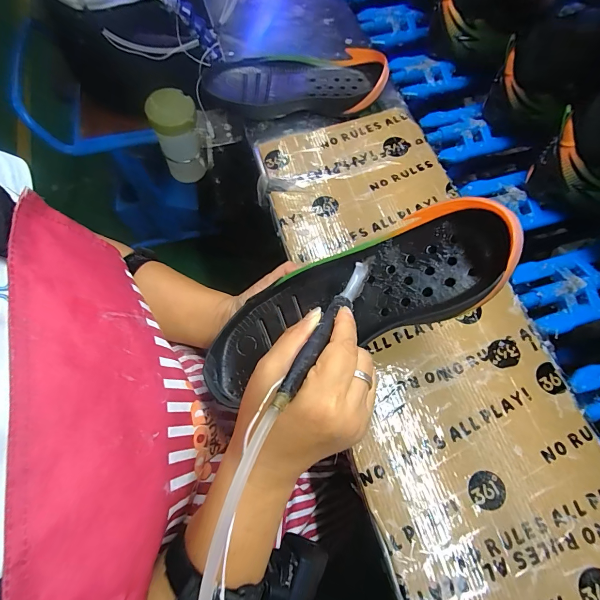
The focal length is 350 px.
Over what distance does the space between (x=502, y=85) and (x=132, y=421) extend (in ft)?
2.041

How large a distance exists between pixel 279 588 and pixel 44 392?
0.194m

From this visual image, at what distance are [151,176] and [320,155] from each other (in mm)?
649

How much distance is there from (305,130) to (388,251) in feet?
1.035

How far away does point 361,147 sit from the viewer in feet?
1.623

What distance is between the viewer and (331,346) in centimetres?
20.6

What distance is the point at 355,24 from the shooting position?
606 mm

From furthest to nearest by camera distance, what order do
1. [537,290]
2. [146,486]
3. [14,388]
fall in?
[537,290], [146,486], [14,388]

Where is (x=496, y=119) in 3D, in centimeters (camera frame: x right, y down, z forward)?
(30.1, -27.6, 54.4)

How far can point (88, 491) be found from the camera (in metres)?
0.171

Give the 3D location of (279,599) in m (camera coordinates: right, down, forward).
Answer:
(-0.014, 0.200, 0.223)

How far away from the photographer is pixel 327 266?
31.1 cm

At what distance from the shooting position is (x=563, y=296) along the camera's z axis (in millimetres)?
436

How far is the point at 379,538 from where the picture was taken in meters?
0.314

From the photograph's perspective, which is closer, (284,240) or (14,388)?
(14,388)

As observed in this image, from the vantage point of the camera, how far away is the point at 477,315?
39.4 centimetres

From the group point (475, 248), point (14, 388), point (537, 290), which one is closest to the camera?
point (14, 388)

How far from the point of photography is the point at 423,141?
0.492 meters

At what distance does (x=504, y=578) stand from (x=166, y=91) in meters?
0.734

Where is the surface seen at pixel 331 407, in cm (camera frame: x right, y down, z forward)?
(1.7, 5.7, 18.2)

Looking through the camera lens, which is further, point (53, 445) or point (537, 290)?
point (537, 290)

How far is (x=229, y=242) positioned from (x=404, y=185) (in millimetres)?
894

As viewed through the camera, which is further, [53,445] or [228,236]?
[228,236]
